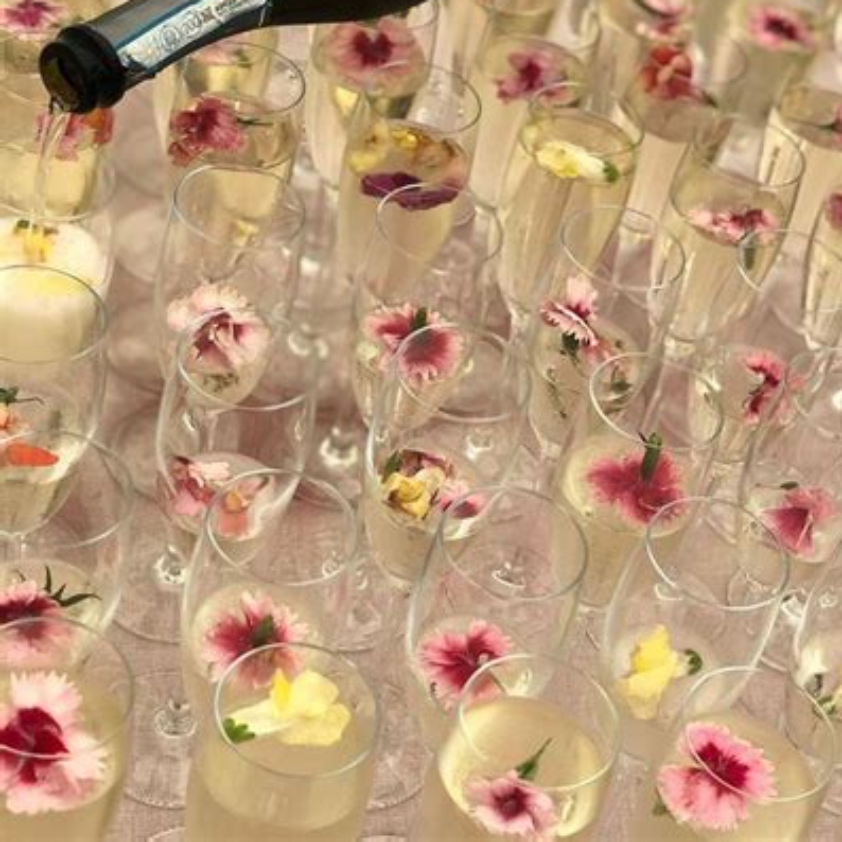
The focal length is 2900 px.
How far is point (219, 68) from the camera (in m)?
1.100
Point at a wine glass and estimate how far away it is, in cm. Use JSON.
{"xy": [488, 594], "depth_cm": 88.5}
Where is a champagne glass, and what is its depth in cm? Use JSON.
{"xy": [437, 435], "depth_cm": 95.4}
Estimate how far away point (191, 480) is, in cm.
94.1
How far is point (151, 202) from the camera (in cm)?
121.1
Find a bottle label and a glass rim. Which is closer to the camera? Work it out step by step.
Bottle label: at (198, 20), depth ≈ 95.7 cm
Glass rim: at (297, 775), depth ≈ 80.5 cm
Depths: 80.5 < 95.7
Answer: glass rim
